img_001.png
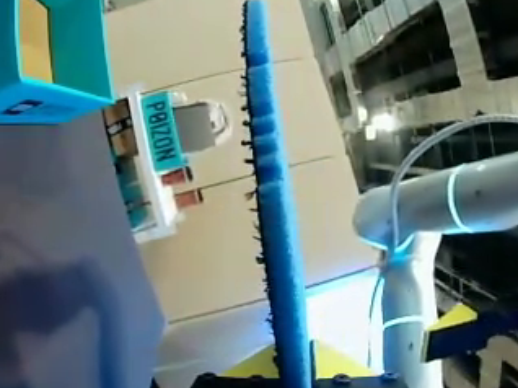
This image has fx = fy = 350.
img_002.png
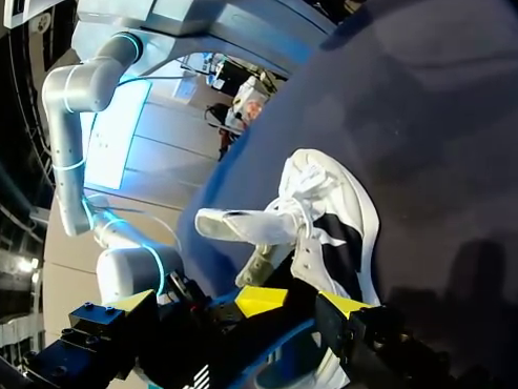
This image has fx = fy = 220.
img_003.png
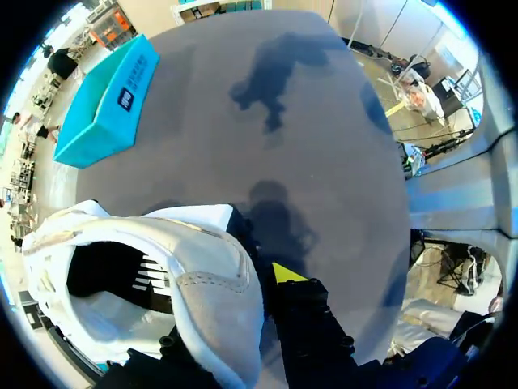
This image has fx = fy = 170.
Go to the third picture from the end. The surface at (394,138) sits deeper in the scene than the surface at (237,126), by 3.64 m.
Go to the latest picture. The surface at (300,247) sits 0.29 m from the camera.
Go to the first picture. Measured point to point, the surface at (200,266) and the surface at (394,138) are 4.99 m apart.
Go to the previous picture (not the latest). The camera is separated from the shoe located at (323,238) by 0.19 m.
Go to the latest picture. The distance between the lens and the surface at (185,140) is 0.32 m.
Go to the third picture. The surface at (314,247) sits 0.29 m from the camera.
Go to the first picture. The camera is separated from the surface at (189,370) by 2.27 m.
